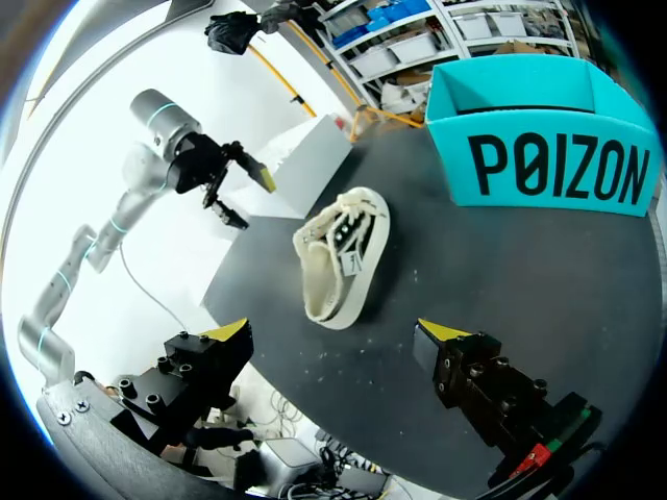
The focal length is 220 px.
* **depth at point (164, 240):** 124.3 cm
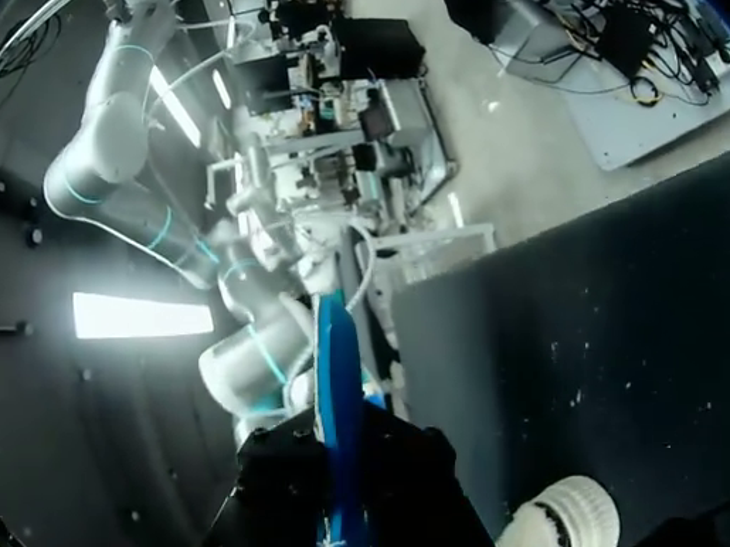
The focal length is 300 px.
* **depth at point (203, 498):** 273.4 cm
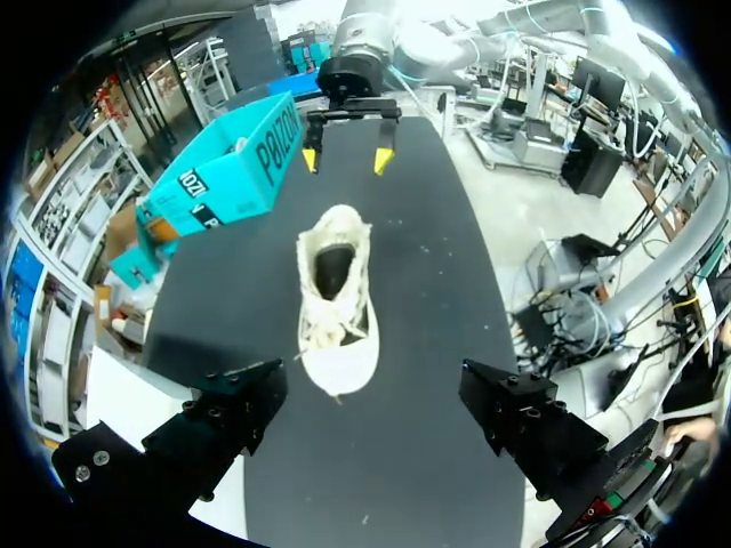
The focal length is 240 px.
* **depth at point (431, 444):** 23.2 cm
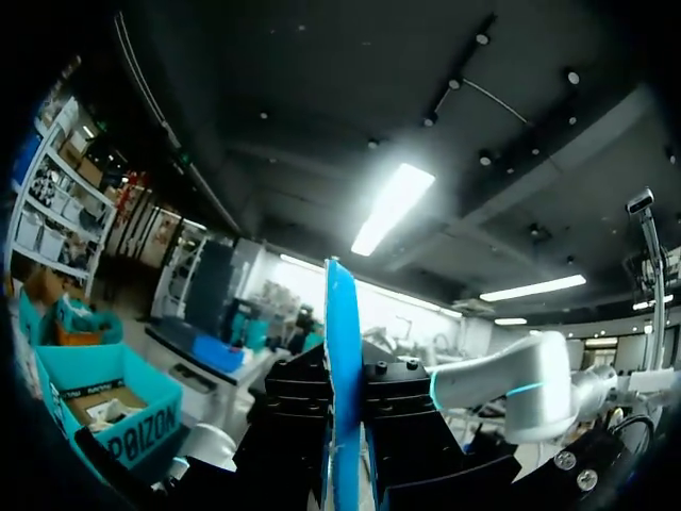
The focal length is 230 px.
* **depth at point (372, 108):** 173.4 cm
